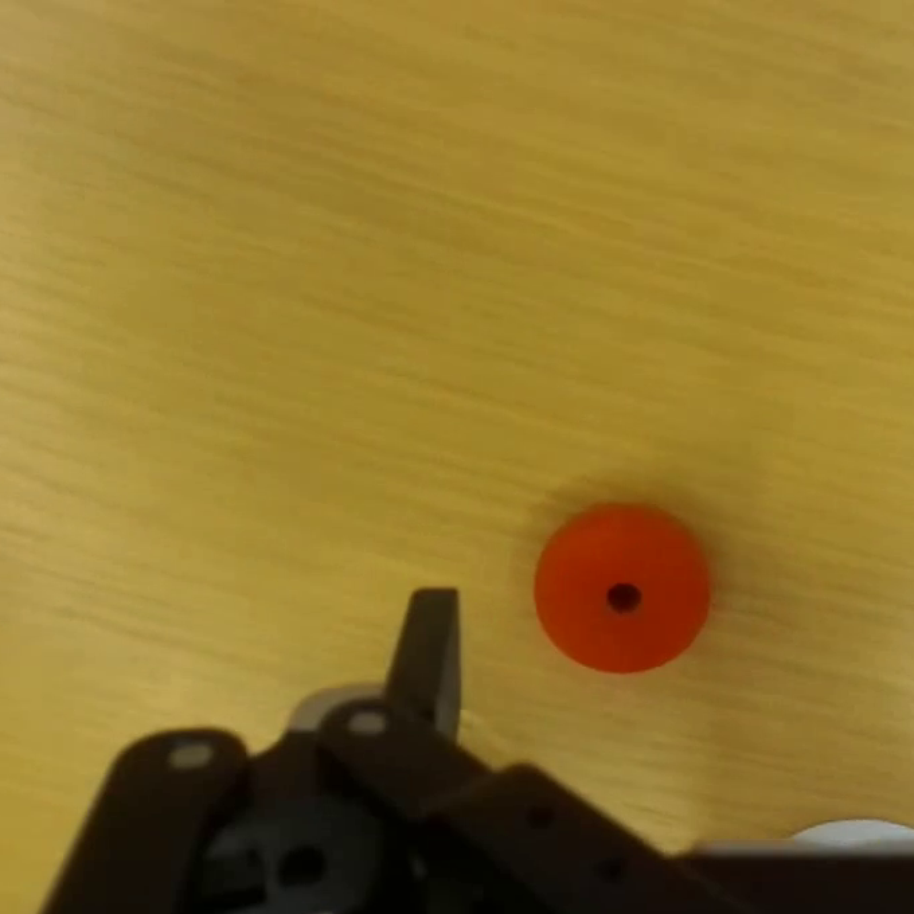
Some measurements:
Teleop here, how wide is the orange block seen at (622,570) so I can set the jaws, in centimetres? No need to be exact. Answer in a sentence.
A gripper closing on the orange block seen at (622,570) needs an opening of about 4 centimetres.
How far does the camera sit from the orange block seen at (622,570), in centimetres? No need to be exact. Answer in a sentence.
The estimated depth of the orange block seen at (622,570) from the camera is 21 centimetres.
